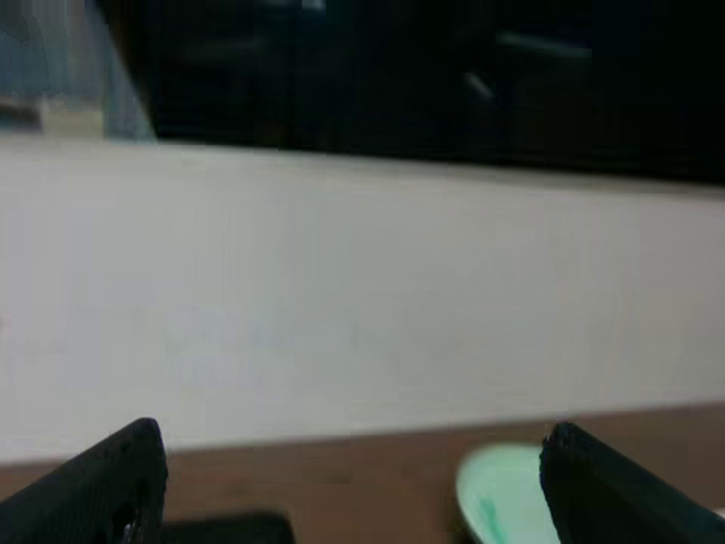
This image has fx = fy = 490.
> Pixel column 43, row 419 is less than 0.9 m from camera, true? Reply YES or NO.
YES.
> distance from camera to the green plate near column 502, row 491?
About 0.498 m.
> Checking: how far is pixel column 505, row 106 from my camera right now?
About 0.841 m.
